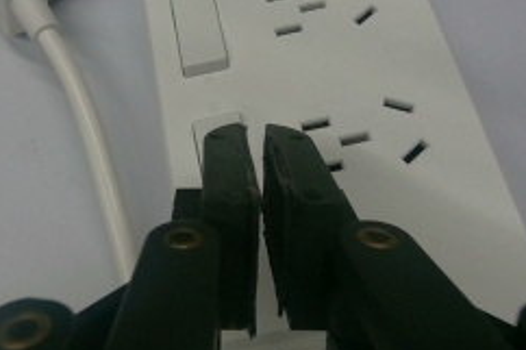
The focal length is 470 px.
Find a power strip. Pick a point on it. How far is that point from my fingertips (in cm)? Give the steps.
Where the fingertips would meet: pixel (249, 163), depth ≈ 11.2 cm
Power strip: pixel (298, 38), depth ≈ 14.0 cm
Forward = object depth − fingertip depth = 14.0 − 11.2 = 2.8 cm
Right of the fingertips ≈ 1.7 cm
Down from the fingertips ≈ -3.6 cm
Distance = √(forward² + right² + down²) = √(2.8² + 1.7² + (-3.6)²) = 4.9 cm
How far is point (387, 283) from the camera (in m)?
0.061
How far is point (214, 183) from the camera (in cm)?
8.1
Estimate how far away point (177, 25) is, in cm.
14.6
